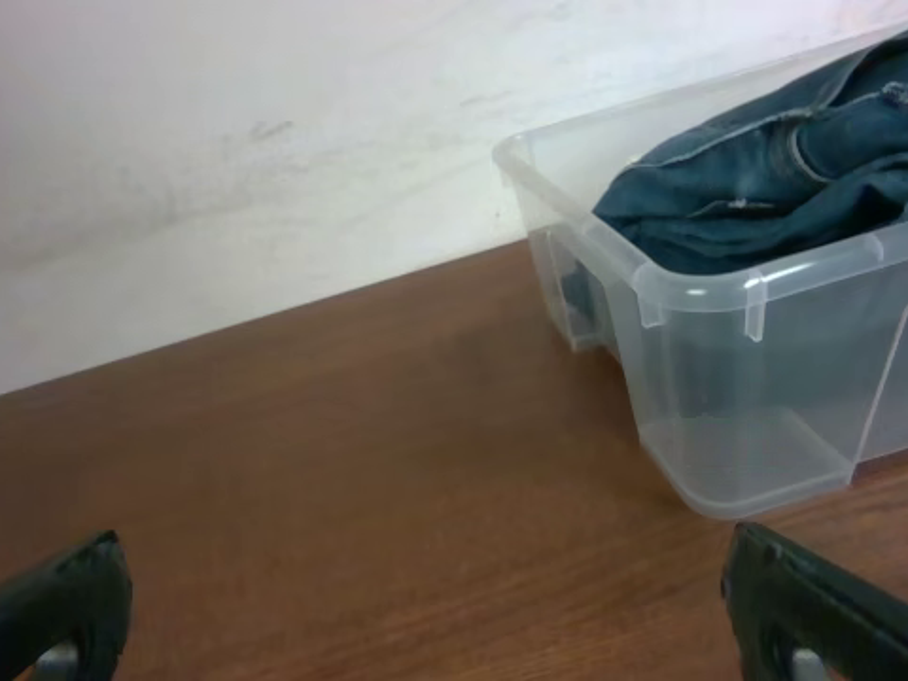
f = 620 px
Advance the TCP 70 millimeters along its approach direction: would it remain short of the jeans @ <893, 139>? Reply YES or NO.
YES
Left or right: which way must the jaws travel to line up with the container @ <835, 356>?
Right
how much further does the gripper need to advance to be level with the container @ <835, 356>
About 14.1 centimeters
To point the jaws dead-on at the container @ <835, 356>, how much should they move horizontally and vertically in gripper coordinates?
15.9 centimeters right, then 3.8 centimeters down
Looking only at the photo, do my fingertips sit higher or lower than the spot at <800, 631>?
Higher
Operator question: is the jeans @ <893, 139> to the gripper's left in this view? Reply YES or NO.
NO
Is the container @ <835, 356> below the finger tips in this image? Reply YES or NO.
NO
